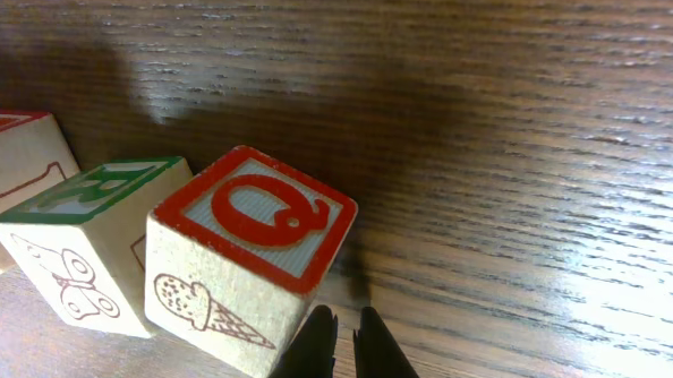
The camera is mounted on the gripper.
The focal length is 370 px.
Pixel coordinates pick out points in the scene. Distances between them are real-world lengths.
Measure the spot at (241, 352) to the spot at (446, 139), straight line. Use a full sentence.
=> The vector from the spot at (241, 352) to the spot at (446, 139) has a length of 5.5 cm.
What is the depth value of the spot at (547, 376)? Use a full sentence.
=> The z-distance from the camera to the spot at (547, 376) is 8.9 cm.
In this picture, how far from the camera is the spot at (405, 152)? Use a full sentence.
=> The depth at the spot at (405, 152) is 7.1 cm.
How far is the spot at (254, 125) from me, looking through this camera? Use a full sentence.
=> By my estimate, the spot at (254, 125) is 7.9 cm from the camera.
